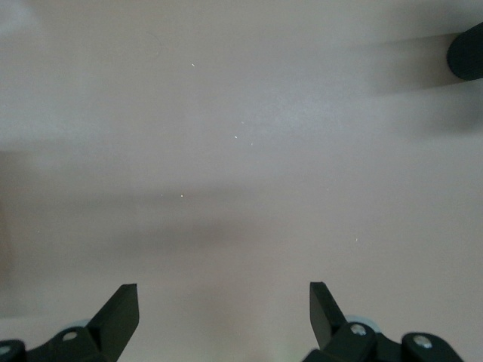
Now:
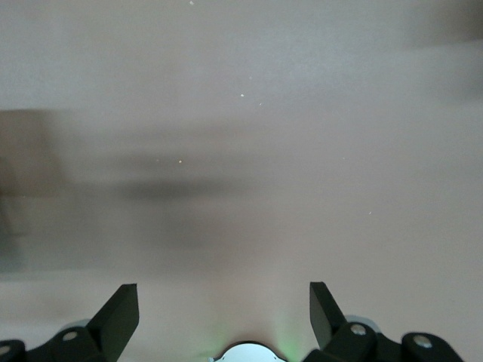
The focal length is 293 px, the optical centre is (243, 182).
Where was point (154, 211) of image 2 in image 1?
[157, 243]
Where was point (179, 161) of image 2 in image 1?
[181, 196]
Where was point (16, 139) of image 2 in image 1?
[37, 179]
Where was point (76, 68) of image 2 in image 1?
[95, 117]
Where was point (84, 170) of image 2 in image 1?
[95, 205]
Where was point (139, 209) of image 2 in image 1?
[143, 241]
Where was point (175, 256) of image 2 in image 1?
[176, 287]
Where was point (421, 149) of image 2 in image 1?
[396, 180]
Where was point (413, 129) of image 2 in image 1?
[387, 162]
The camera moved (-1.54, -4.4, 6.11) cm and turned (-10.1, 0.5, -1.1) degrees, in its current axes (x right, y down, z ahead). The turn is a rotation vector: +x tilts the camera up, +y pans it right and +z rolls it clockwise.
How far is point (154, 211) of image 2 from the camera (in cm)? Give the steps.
Match in image 1: (157, 243)
Lens distortion: small
Corrected for the turn = (157, 243) rotated by (10.1, -0.5, 1.1) degrees = (155, 189)
Parallax in y = 189 - 211 = -22 px
Pixels from centre = 189 - 182 = 7 px
Depth = (focal length * move down - pixels from centre * move ahead) / parallax = (293 * (-4.4) - 7 * 6.11) / (-22) = (-1289.2 - 42.77) / (-22) = -1331.97 / (-22) = 60.5 cm
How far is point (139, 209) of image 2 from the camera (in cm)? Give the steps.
Match in image 1: (143, 241)
Lens distortion: small
Corrected for the turn = (143, 241) rotated by (10.1, -0.5, 1.1) degrees = (141, 187)
Parallax in y = 187 - 209 = -22 px
Pixels from centre = 187 - 182 = 5 px
Depth = (focal length * move down - pixels from centre * move ahead) / parallax = (293 * (-4.4) - 5 * 6.11) / (-22) = (-1289.2 - 30.55) / (-22) = -1319.75 / (-22) = 60.0 cm
